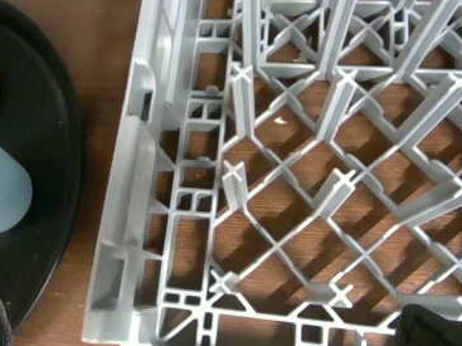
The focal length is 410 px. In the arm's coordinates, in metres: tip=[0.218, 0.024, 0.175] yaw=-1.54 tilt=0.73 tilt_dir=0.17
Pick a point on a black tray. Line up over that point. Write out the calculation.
Black tray: at (0, 264)
Where the gripper would land: (235, 307)
Offset right in the picture ≈ -0.172 m
Offset up in the picture ≈ 0.028 m
Picture right, in the arm's axes = (cos(yaw), sin(yaw)) = (cos(-1.54), sin(-1.54)) = (0.031, -1.000)
Picture up, in the arm's axes = (-sin(yaw), cos(yaw)) = (1.000, 0.031)
Move = offset right × picture right + offset up × picture up = -0.172 × (0.031, -1.000) + 0.028 × (1.000, 0.031) = (0.023, 0.173) m
New position = tip + move = (0.218, 0.024) + (0.023, 0.173) = (0.241, 0.197) m
Length of the move = √(0.023² + 0.173²) = 0.175 m
Lined up before moving (within 0.02 m)? 0.175 ≥ 0.02, so no
